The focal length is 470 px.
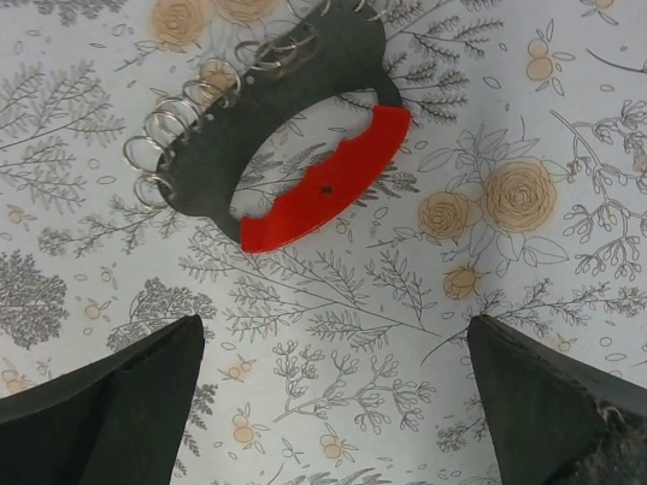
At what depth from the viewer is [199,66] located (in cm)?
26.0

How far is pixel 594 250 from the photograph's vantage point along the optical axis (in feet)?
0.83

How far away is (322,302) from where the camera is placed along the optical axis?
27.5 centimetres

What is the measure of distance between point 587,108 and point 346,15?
0.13 m

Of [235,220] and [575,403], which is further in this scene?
[235,220]

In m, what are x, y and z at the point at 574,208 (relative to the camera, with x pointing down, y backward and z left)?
(-0.018, -0.249, -0.135)

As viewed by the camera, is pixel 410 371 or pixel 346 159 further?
pixel 410 371

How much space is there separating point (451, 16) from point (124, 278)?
0.769ft

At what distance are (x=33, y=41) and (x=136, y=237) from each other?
120 mm

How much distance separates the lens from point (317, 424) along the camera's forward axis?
0.29 metres

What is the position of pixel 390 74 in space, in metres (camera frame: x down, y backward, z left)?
(-0.088, -0.249, -0.035)

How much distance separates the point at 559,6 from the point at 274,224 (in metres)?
0.18

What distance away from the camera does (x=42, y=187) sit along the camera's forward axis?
28.3cm

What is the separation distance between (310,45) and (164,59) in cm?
8.0

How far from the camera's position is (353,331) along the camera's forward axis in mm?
276

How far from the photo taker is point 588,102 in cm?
24.0

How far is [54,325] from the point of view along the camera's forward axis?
299mm

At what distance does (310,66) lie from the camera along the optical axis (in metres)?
0.25

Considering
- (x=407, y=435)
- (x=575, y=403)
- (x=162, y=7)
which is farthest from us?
(x=407, y=435)

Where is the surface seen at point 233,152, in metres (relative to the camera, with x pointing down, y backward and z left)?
(-0.050, -0.265, 0.050)

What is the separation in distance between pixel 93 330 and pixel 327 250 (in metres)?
0.16

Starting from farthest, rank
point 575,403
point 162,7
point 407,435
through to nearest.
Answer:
point 407,435 → point 162,7 → point 575,403
